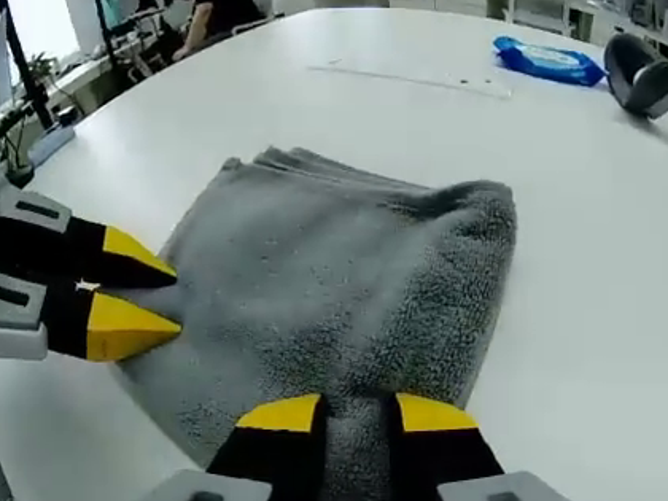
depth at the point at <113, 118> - 47cm
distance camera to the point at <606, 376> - 12cm
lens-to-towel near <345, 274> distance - 14cm
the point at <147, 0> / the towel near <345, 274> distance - 316cm
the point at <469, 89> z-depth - 34cm
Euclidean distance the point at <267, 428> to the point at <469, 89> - 39cm
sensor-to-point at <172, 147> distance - 33cm
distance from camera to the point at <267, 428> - 8cm
